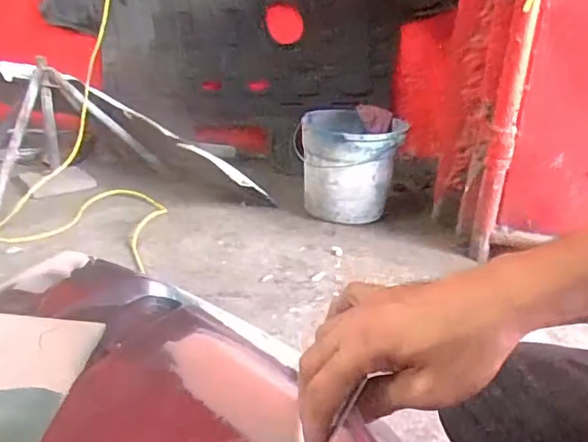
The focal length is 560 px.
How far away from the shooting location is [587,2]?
1.05 metres

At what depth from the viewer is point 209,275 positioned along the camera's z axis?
1.12 m

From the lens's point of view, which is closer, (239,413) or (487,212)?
(239,413)

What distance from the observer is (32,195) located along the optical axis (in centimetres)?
155.2

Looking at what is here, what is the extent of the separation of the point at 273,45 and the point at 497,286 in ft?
5.02

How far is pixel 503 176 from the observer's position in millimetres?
1155

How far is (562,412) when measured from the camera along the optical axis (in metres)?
0.43

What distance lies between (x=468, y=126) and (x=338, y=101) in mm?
422

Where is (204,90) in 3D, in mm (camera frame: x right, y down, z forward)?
(-291, -424, 1823)

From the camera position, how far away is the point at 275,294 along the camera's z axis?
1.07 m

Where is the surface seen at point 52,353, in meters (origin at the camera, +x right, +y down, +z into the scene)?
(-0.110, 0.060, 0.255)

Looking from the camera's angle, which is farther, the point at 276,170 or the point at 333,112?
the point at 276,170

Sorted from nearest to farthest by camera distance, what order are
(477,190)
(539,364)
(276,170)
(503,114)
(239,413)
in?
(239,413), (539,364), (503,114), (477,190), (276,170)

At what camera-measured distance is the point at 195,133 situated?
6.490 ft

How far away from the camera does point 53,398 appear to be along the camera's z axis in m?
0.24

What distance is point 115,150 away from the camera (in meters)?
1.76

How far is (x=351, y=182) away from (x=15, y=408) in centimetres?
114.8

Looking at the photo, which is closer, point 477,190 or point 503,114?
point 503,114

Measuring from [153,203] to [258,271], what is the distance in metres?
0.48

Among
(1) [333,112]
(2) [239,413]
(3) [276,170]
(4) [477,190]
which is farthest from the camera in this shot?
(3) [276,170]

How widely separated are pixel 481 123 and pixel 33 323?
3.892 feet

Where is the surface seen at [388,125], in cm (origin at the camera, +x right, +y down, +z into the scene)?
(25.8, -26.0, 152.6)

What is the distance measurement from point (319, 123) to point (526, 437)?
109.4cm
